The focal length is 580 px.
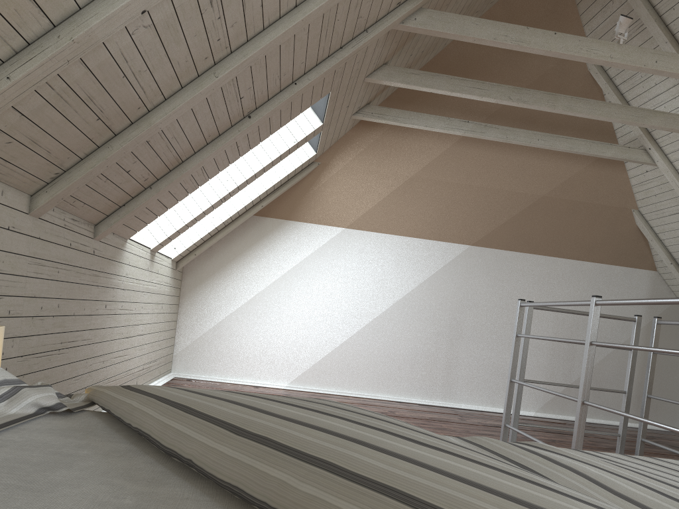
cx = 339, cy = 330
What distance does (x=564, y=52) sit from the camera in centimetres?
256

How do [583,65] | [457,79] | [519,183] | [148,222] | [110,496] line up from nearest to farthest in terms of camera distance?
[110,496] < [148,222] < [457,79] < [583,65] < [519,183]

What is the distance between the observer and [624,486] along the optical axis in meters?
0.59

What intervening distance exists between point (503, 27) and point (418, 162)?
1677 mm

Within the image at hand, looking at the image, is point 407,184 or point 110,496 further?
point 407,184

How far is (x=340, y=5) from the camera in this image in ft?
6.58

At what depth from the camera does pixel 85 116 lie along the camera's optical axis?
1532mm

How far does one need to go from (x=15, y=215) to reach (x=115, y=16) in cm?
73

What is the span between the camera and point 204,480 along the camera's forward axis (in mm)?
524

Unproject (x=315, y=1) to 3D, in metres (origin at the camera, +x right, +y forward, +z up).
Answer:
(-0.07, 1.79, 1.01)

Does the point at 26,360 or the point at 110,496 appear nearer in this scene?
the point at 110,496

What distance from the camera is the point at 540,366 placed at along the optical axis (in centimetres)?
472

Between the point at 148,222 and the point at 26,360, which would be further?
the point at 148,222

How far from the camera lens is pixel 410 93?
3.90 meters

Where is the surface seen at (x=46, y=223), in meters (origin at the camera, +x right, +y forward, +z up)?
(-0.94, 1.86, 0.34)

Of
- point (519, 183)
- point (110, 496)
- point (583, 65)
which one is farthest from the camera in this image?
point (519, 183)

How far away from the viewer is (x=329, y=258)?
14.8ft

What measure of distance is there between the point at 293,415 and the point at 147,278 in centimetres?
297

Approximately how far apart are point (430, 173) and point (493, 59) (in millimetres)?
844

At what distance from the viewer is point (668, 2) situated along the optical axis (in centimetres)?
305

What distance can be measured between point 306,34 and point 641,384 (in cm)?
408

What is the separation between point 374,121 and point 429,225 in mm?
1044

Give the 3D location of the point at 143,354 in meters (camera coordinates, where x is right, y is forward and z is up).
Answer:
(-1.16, 3.46, -0.15)
